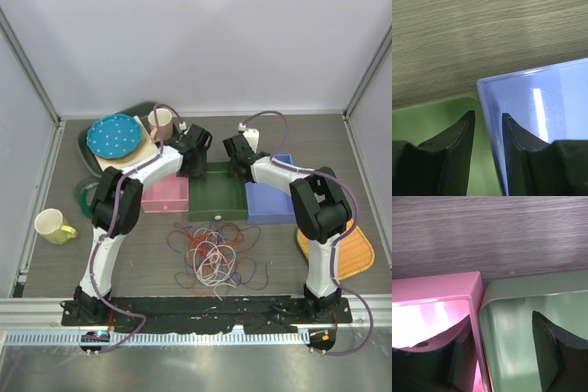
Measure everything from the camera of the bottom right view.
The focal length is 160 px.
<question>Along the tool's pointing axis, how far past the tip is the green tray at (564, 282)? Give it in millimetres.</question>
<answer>Around 10 millimetres</answer>
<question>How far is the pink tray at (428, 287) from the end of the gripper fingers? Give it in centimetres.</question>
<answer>Around 6.9 centimetres</answer>
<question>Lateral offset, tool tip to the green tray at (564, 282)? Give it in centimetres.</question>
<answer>Right by 4.7 centimetres</answer>
